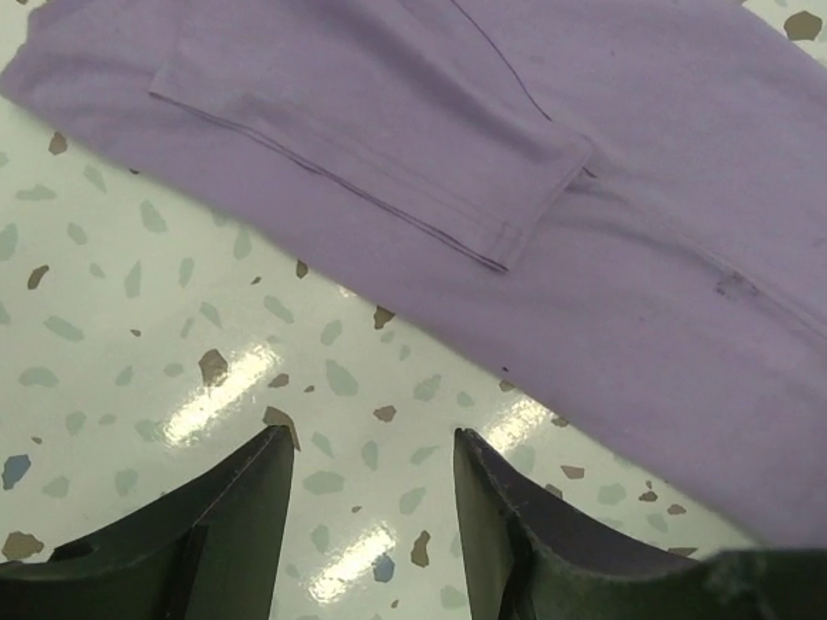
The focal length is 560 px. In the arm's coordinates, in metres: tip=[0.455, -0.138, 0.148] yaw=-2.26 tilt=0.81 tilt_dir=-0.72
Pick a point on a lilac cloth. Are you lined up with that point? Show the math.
Lilac cloth: pixel (655, 287)
Going straight down, the gripper lands at: (371, 385)
Gap right in the image ~ 0.150 m
Gap up in the image ~ 0.052 m
Image right, in the arm's axes = (cos(yaw), sin(yaw)) = (cos(-2.26), sin(-2.26)) = (-0.636, -0.772)
Image up, in the arm's axes = (-sin(yaw), cos(yaw)) = (0.772, -0.636)
Move = gap right * image right + gap up * image up = 0.150 * (-0.636, -0.772) + 0.052 * (0.772, -0.636) = (-0.055, -0.149) m
Goal = tip + move = (0.455, -0.138) + (-0.055, -0.149) = (0.400, -0.287) m
Distance to move = sqrt((-0.055)**2 + (-0.149)**2) = 0.159 m
Lined up (within 0.02 m)? 0.159 >= 0.02, so no
